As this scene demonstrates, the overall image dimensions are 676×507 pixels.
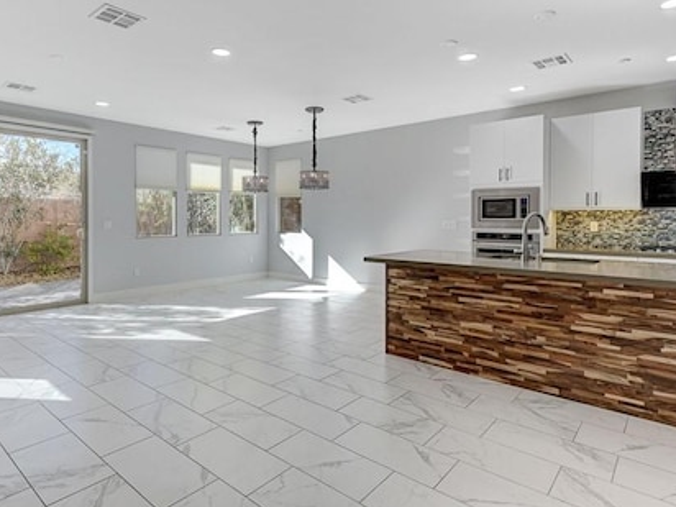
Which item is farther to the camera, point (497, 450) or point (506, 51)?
point (506, 51)

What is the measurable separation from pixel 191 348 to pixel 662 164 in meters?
5.32

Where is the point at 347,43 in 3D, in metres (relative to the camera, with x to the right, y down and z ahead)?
(0.07, -1.83, 3.59)

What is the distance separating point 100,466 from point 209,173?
251 inches

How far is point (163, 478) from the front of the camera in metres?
2.21

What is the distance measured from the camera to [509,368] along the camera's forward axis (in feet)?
11.6

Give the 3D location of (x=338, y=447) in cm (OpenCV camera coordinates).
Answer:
(-1, 109, 255)

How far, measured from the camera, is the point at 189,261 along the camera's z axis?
773 centimetres

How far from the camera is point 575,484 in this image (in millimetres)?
2269

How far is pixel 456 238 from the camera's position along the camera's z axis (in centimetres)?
672

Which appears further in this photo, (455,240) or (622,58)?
(455,240)

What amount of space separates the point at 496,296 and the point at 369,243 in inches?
169

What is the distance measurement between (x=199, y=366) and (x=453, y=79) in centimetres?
393

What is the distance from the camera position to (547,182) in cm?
540

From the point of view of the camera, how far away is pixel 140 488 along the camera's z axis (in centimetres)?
212

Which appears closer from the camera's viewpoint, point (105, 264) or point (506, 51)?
point (506, 51)

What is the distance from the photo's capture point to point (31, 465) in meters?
2.27

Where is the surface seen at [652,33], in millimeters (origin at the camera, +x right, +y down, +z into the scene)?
(2544, -1805, 3548)

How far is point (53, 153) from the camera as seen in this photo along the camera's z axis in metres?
5.84

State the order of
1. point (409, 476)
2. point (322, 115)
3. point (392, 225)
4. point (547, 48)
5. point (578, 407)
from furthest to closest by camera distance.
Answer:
point (392, 225)
point (322, 115)
point (547, 48)
point (578, 407)
point (409, 476)

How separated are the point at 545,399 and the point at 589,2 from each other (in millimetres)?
2821

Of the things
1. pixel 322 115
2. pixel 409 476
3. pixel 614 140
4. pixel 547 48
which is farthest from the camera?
pixel 322 115

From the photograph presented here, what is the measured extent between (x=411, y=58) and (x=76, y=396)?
400 cm
